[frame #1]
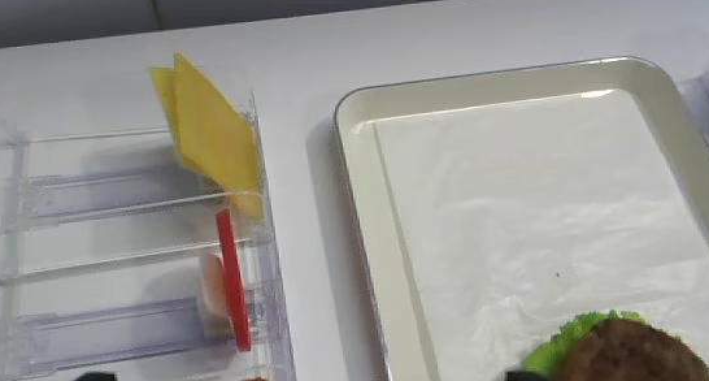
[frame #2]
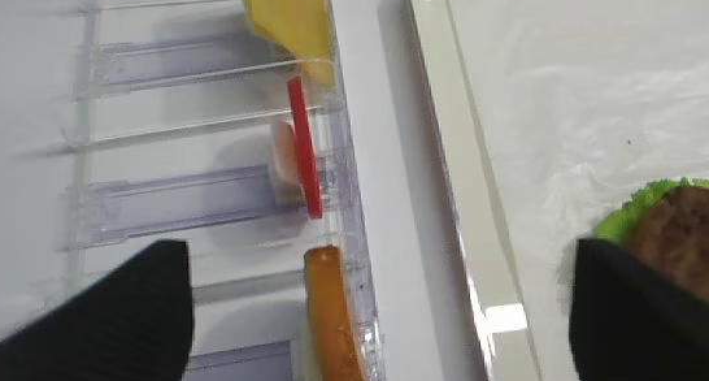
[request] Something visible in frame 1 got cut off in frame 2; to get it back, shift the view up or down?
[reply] up
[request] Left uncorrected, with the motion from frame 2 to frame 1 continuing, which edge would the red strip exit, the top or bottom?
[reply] bottom
